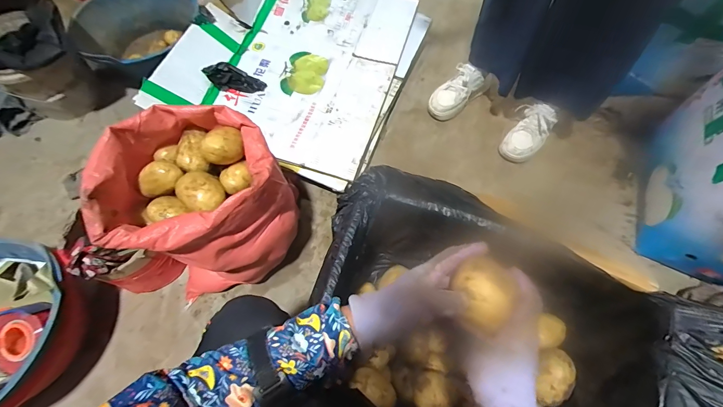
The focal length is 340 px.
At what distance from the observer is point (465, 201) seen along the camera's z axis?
602mm

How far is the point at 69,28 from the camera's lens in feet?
3.17

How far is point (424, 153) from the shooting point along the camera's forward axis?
103.6cm

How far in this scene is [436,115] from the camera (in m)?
1.06

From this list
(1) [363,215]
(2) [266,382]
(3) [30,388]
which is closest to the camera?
(2) [266,382]

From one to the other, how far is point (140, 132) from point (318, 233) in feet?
1.59

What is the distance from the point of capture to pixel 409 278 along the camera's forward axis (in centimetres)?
37.2

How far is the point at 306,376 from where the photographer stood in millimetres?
348

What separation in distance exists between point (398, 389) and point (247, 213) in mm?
483

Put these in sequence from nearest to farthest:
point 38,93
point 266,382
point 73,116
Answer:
point 266,382 → point 38,93 → point 73,116

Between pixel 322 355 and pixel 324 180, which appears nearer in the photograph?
pixel 322 355

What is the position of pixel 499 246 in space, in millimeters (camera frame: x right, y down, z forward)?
(221, 70, 541)

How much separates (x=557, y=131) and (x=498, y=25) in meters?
0.41

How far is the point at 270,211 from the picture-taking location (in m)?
0.68

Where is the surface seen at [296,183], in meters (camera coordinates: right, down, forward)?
(-0.188, -0.058, 0.977)

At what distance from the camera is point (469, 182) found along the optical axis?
3.223ft

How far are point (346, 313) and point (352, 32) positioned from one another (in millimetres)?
1018

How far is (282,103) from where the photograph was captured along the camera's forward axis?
1001mm

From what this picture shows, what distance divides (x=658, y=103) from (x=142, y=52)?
5.812 ft

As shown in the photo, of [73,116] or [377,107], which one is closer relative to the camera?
[377,107]

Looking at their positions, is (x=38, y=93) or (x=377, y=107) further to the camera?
(x=38, y=93)

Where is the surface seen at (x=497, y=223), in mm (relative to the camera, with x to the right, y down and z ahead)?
(223, 32, 555)

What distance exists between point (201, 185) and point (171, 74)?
0.62 metres
